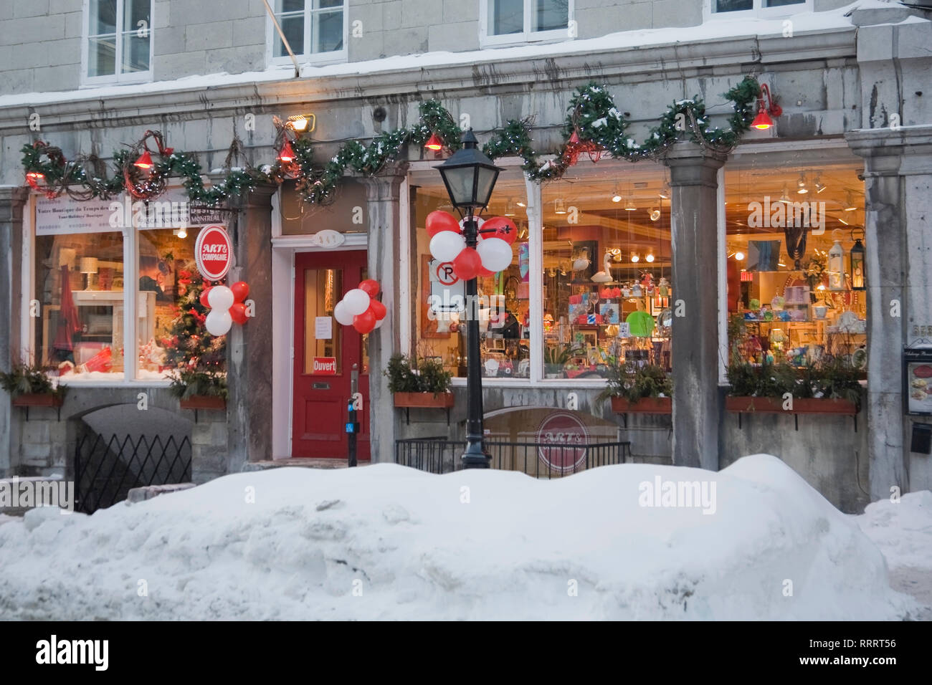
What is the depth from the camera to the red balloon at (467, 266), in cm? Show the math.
Edges: (467, 246), (467, 281)
Actual size across the line of sight ≈ 30.7 cm
Size in the image = 281 - 246 = 35 px
Focal length ≈ 1090 px
Depth = focal length × actual size / size in the image = 1090 × 30.7 / 35 = 956.1 cm
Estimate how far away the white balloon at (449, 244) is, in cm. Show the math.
Edges: (429, 246), (465, 246)
Actual size across the line of sight ≈ 33.4 cm
Size in the image = 465 - 429 = 36 px
Depth = focal length × actual size / size in the image = 1090 × 33.4 / 36 = 1011.3 cm
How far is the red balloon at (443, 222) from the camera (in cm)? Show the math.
Edges: (425, 225), (459, 225)
Actual size across the line of sight ≈ 34.1 cm
Size in the image = 459 - 425 = 34 px
Depth = focal length × actual size / size in the image = 1090 × 34.1 / 34 = 1093.2 cm
